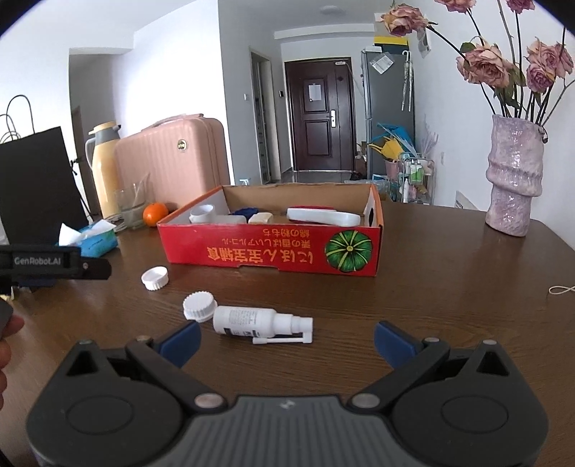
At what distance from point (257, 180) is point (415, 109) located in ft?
7.553

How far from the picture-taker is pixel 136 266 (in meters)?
0.427

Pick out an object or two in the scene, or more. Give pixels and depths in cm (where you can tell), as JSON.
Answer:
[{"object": "white spray bottle", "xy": [257, 323], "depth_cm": 25.1}, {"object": "ribbed white cap", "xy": [199, 306], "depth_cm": 29.0}, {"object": "pink vase", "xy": [514, 172]}, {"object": "red cardboard box", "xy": [273, 250], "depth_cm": 35.8}, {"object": "upturned white cap", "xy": [155, 277], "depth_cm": 36.5}]

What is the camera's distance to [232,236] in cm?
36.1

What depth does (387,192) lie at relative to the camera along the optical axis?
99.47 inches

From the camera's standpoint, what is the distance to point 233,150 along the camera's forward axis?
9.406ft

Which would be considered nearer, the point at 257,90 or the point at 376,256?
the point at 376,256

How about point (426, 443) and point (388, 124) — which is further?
point (388, 124)

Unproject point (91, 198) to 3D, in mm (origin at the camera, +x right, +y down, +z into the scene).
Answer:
(-3137, -985, 3328)

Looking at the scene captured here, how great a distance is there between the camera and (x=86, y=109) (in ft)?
9.483

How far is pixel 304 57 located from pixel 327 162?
6.878 feet

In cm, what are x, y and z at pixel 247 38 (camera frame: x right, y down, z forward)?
(-55.8, -298.9, 266.1)

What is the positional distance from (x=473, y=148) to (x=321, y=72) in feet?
13.145

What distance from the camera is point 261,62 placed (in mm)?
3369

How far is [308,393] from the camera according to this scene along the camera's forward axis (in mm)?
203

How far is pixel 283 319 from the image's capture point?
253 mm

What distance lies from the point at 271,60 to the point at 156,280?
4615 mm

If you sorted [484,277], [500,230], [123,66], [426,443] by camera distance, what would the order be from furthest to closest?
[123,66], [500,230], [484,277], [426,443]
